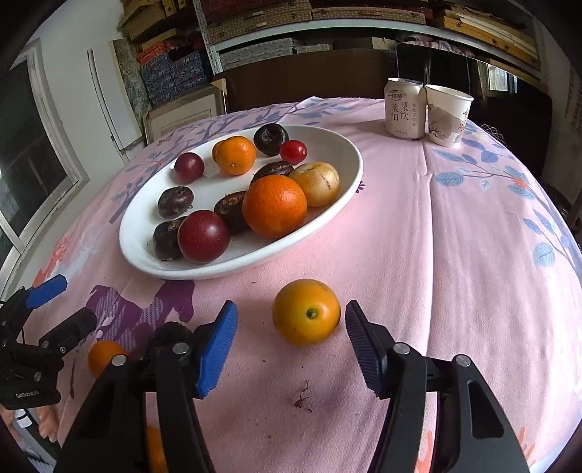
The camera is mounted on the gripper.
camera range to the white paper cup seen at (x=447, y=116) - 8.2 inches
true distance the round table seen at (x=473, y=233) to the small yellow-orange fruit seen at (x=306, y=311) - 6.1 inches
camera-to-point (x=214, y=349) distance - 3.1 inches
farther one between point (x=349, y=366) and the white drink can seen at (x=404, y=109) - The white drink can seen at (x=404, y=109)
